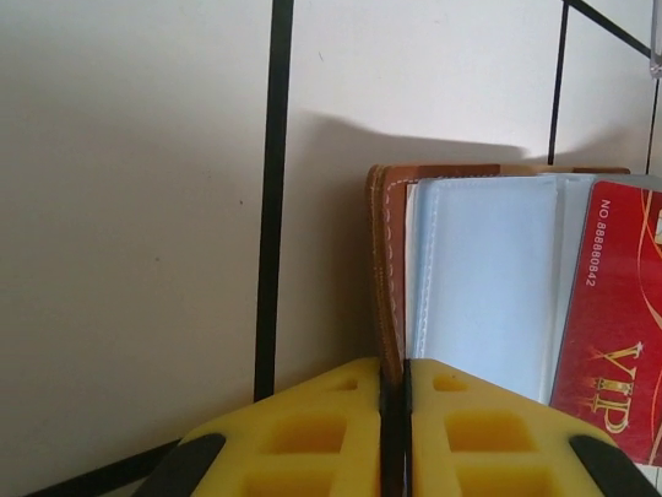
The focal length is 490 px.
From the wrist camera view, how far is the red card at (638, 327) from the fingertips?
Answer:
3.7 inches
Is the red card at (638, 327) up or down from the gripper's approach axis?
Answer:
down
